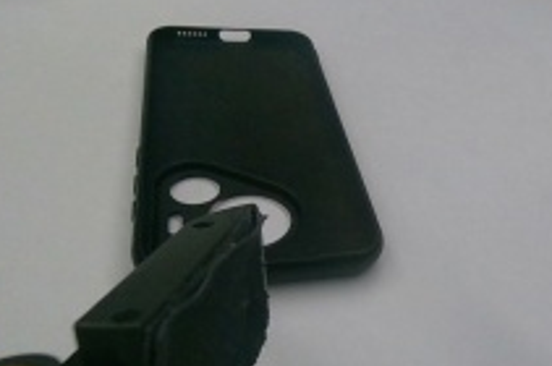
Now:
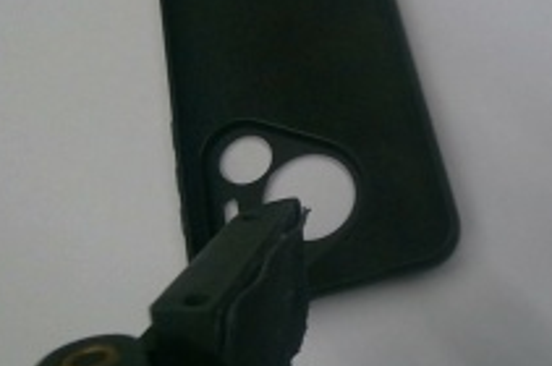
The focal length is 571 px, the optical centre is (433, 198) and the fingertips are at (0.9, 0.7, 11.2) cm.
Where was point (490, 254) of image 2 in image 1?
[413, 265]
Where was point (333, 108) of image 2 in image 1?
[278, 164]
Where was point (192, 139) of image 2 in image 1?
[150, 167]
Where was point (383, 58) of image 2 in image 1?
[322, 140]
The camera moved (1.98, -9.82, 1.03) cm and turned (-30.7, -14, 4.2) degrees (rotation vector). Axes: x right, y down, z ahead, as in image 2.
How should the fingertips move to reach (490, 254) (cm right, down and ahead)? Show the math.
Match in image 1: (413, 265)
Lens distortion: small
Without the rotation = (413, 265) rotated by (30.7, 14, -4.2) degrees = (556, -64)
Parallax in y = -64 - 254 = -318 px
Pixels from centre = -64 - 198 = -262 px
Depth = (focal length · move down - pixels from centre · move ahead) / parallax = (571 · (-9.82) - (-262) · 1.03) / (-318) = (-5607.22 - (-269.86)) / (-318) = -5337.36 / (-318) = 16.8 cm
Right of the camera = (x - centre x) · depth / focal length = (490 - 433) · 16.8 / 571 = 1.7 cm
Down from the camera = (y - centre y) · depth / focal length = (254 - 198) · 16.8 / 571 = 1.6 cm
Offset = (right, down, depth) - fingertips = (1.7, 1.6, 16.8) - (0.9, 0.7, 11.2) = (0.8, 0.9, 5.6) cm
Between the fingers? no
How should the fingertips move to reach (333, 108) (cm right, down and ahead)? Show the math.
Match in image 1: (278, 164)
Lens distortion: small
Without the rotation = (278, 164) rotated by (30.7, 14, -4.2) degrees = (394, -172)
Parallax in y = -172 - 108 = -280 px
Pixels from centre = -172 - 198 = -370 px
Depth = (focal length · move down - pixels from centre · move ahead) / parallax = (571 · (-9.82) - (-370) · 1.03) / (-280) = (-5607.22 - (-381.1)) / (-280) = -5226.12 / (-280) = 18.7 cm
Right of the camera = (x - centre x) · depth / focal length = (333 - 433) · 18.7 / 571 = -3.3 cm
Down from the camera = (y - centre y) · depth / focal length = (108 - 198) · 18.7 / 571 = -2.9 cm
Offset = (right, down, depth) - fingertips = (-3.3, -2.9, 18.7) - (0.9, 0.7, 11.2) = (-4.2, -3.6, 7.5) cm
Between the fingers? no
